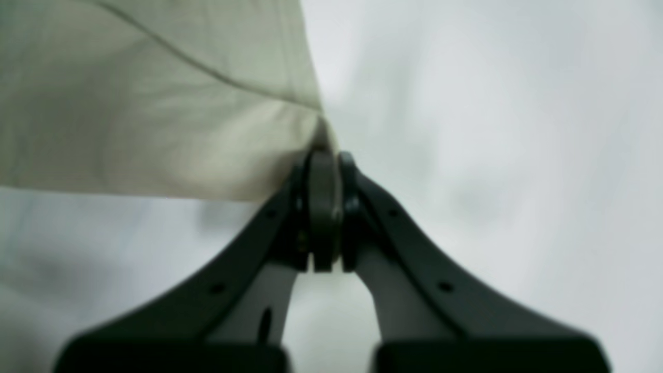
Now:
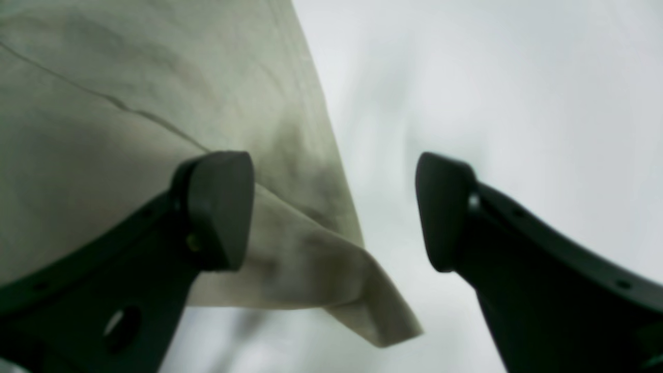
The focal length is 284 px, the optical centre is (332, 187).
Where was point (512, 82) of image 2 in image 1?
[470, 43]
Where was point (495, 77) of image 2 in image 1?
[452, 36]
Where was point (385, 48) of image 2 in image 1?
out of view
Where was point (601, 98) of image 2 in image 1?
[563, 68]
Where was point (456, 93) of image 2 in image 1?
[408, 51]
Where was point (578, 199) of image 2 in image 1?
[527, 175]
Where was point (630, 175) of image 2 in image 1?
[583, 152]
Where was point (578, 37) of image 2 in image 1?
out of view
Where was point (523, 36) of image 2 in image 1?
out of view
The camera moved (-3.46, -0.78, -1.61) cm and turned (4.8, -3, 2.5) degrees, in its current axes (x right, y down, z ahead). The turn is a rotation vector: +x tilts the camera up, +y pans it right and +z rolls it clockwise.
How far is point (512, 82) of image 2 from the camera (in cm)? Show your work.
Match in image 1: (470, 43)
Lens distortion: small
Corrected for the turn = (470, 43) rotated by (-4.8, 3, -2.5) degrees = (477, 62)
Parallax in x = 477 - 512 = -35 px
Pixels from centre = 477 - 332 = 145 px
Depth = (focal length * move right - pixels from centre * move ahead) / parallax = (284 * (-3.46) - 145 * (-1.61)) / (-35) = (-982.64 - (-233.45)) / (-35) = -749.19 / (-35) = 21.4 cm
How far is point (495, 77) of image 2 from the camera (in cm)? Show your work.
Match in image 1: (452, 36)
Lens distortion: small
Corrected for the turn = (452, 36) rotated by (-4.8, 3, -2.5) degrees = (458, 57)
Parallax in x = 458 - 495 = -37 px
Pixels from centre = 458 - 332 = 126 px
Depth = (focal length * move right - pixels from centre * move ahead) / parallax = (284 * (-3.46) - 126 * (-1.61)) / (-37) = (-982.64 - (-202.86)) / (-37) = -779.78 / (-37) = 21.1 cm
